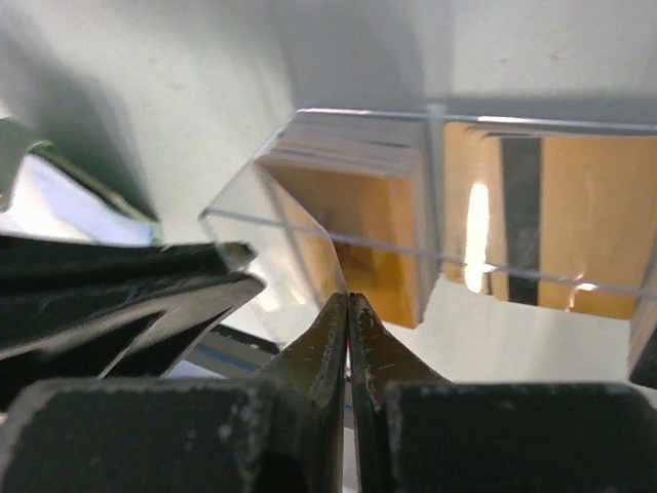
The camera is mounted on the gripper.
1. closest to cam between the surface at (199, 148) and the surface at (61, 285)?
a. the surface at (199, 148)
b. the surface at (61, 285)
b.
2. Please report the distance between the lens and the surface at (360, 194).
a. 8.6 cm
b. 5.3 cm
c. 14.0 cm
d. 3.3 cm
c.
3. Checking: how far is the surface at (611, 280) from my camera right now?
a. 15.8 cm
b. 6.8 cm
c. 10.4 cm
a.
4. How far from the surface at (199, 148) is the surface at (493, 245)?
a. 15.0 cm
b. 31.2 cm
a.
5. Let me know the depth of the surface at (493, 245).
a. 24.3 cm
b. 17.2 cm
b.
